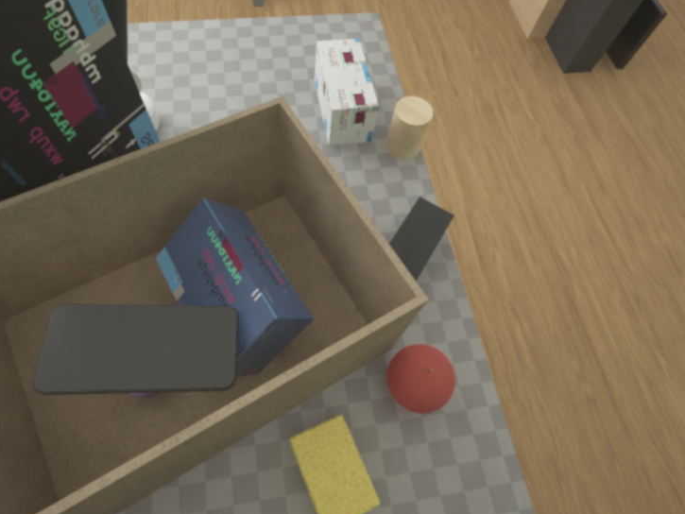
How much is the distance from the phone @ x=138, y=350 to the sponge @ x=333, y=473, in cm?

22.1 cm

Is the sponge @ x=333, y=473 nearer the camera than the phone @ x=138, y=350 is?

nope

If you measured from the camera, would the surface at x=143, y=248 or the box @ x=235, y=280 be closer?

the box @ x=235, y=280

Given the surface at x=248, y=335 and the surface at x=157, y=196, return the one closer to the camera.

the surface at x=248, y=335

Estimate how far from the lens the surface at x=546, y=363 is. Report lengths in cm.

132.6 cm

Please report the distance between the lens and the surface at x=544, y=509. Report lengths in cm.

114.6 cm

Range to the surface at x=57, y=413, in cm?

45.2 cm

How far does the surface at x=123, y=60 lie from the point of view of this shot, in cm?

43.4 cm

